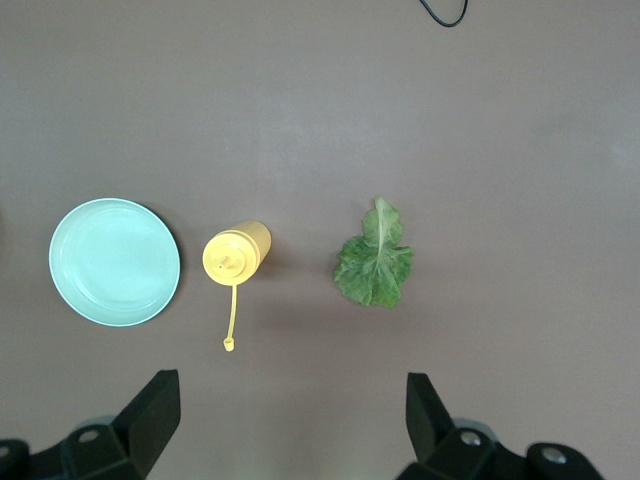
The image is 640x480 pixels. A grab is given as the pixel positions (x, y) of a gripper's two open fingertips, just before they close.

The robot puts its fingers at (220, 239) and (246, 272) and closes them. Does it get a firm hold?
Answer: No

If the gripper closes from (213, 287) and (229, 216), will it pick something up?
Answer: Yes

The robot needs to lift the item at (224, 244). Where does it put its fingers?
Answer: [[211, 228], [255, 282]]

